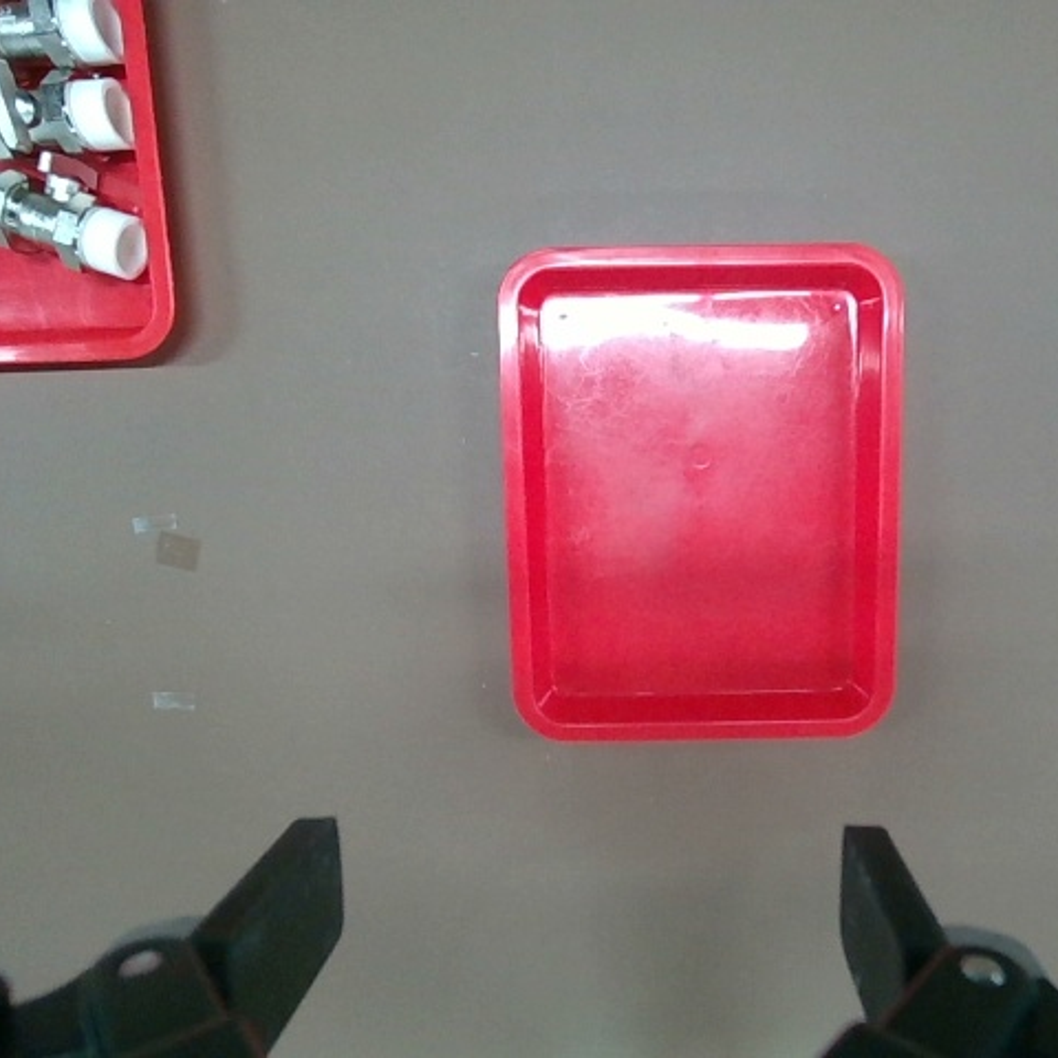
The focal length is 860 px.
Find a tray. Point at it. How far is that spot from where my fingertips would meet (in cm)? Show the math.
Where the fingertips would meet: at (599, 843), depth ≈ 16.4 cm
Tray: at (702, 395), depth ≈ 58.9 cm
Forward = object depth - fingertip depth = 58.9 - 16.4 = 42.5 cm
Right of the fingertips ≈ 4.3 cm
Down from the fingertips ≈ -15.4 cm
Distance = √(forward² + right² + down²) = √(42.5² + 4.3² + (-15.4)²) = 45.4 cm
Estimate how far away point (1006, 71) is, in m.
0.559
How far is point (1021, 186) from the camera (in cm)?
56.9
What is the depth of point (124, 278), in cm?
55.3
